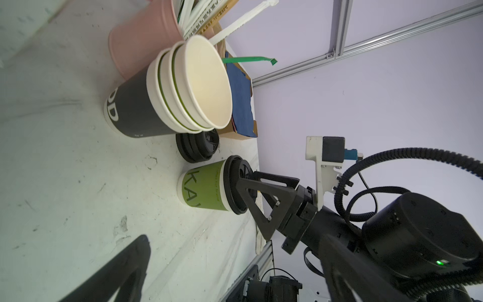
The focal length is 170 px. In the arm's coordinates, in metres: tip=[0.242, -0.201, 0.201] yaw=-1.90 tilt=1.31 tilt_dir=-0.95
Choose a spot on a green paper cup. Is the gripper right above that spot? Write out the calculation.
Green paper cup: pixel (203, 191)
Spot straight below the gripper: (67, 239)
Gap right in the picture ≈ 0.127 m
Gap up in the picture ≈ 0.062 m
Picture right, in the arm's axes = (cos(yaw), sin(yaw)) = (cos(-1.90), sin(-1.90)) = (-0.323, -0.946)
Picture up, in the arm's axes = (-sin(yaw), cos(yaw)) = (0.946, -0.323)
Move = gap right × picture right + gap up × picture up = 0.127 × (-0.323, -0.946) + 0.062 × (0.946, -0.323) = (0.018, -0.140) m
New position = tip + move = (0.242, -0.201) + (0.018, -0.140) = (0.260, -0.341) m
Length of the move = √(0.018² + (-0.140)²) = 0.141 m
Lined up (within 0.02 m)? 0.141 ≥ 0.02, so no
